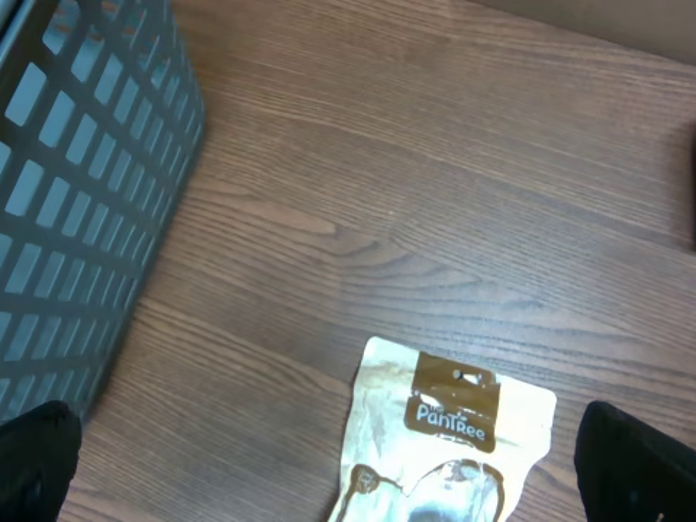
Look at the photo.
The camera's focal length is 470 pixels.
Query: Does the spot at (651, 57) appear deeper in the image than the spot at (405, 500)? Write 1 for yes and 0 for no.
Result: 1
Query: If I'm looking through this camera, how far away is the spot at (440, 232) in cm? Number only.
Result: 41.7
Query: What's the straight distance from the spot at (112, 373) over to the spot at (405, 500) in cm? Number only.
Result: 26.6
